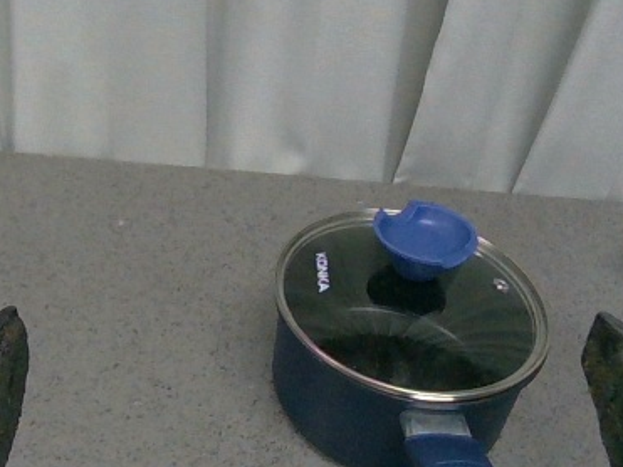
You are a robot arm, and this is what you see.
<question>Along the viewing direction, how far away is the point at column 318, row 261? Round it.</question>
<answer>roughly 45 cm</answer>
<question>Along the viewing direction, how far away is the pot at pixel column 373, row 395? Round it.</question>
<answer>roughly 37 cm</answer>
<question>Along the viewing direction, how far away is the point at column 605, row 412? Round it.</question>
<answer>roughly 10 cm</answer>
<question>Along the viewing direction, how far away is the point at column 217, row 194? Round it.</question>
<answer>roughly 66 cm</answer>
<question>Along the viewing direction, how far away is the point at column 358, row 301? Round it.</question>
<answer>roughly 42 cm</answer>
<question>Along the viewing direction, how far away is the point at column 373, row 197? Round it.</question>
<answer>roughly 69 cm</answer>
